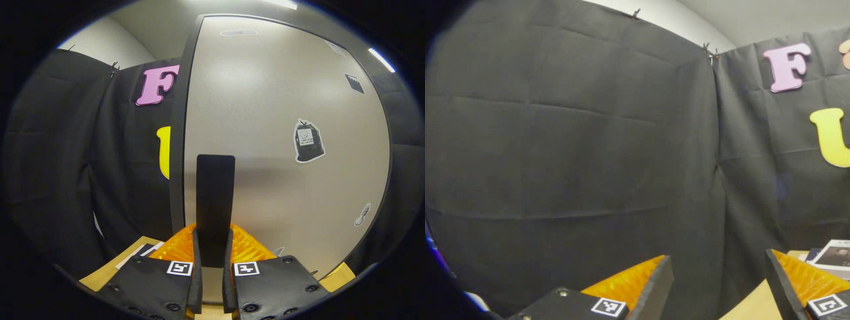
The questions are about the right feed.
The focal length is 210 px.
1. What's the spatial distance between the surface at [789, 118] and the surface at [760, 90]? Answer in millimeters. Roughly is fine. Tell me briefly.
About 263mm, straight-line.
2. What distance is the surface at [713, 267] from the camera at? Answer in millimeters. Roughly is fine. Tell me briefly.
Maybe 960mm.
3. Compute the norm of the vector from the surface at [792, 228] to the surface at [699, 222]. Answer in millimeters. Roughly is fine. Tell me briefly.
Estimated: 524mm.
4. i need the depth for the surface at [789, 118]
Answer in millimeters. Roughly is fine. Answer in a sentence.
Its depth is about 859mm.
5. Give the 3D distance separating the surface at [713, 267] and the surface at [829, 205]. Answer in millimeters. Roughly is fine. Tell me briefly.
Somewhere around 733mm.
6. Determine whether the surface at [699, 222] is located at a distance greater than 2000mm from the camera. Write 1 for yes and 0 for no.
0
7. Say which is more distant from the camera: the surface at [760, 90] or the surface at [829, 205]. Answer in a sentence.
The surface at [760, 90] is the more distant one.
